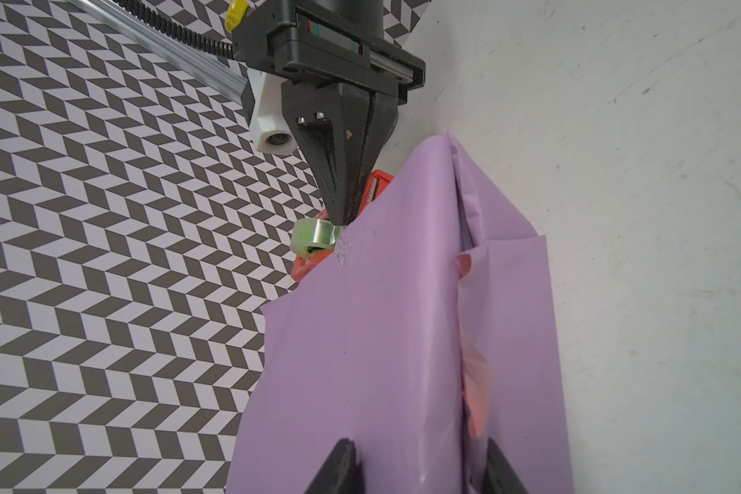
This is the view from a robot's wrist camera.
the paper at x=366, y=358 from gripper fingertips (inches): 1.2
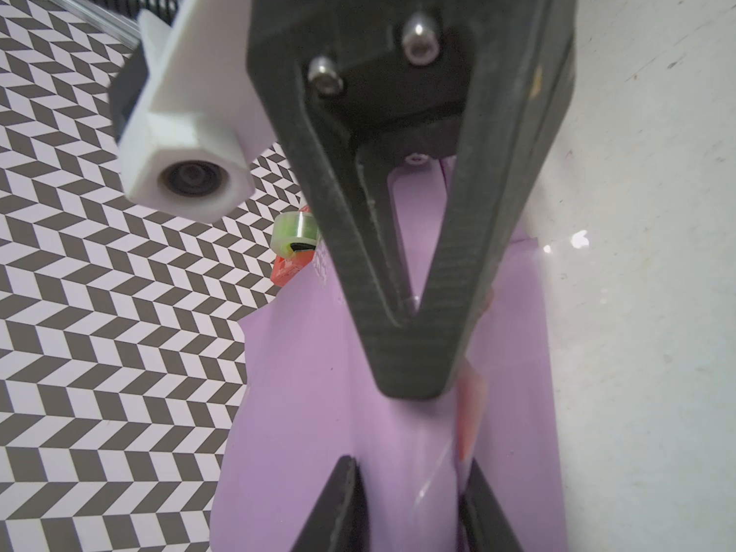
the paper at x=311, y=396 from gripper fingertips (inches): 2.8
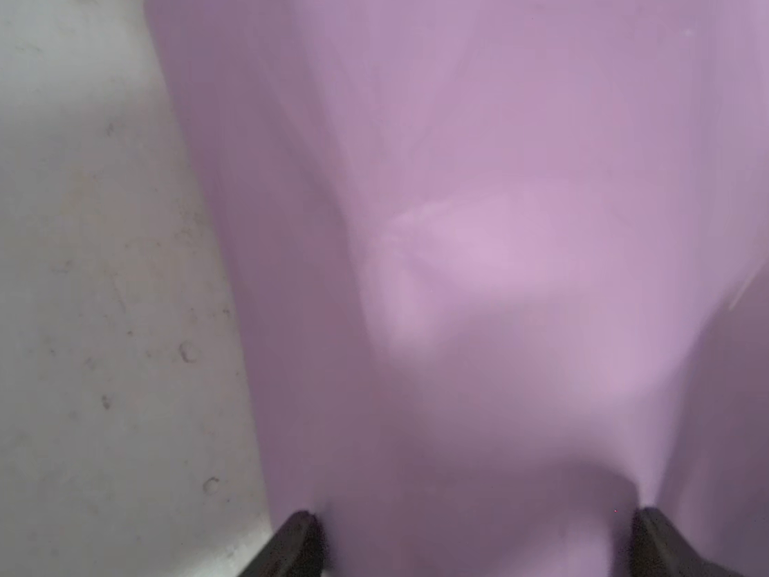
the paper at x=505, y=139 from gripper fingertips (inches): 2.8
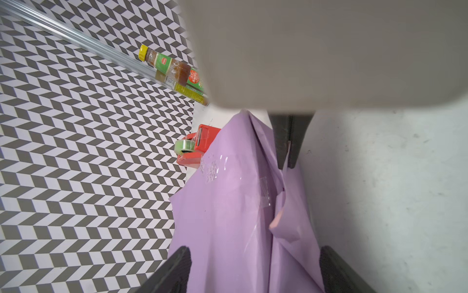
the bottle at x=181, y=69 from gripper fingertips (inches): 17.5
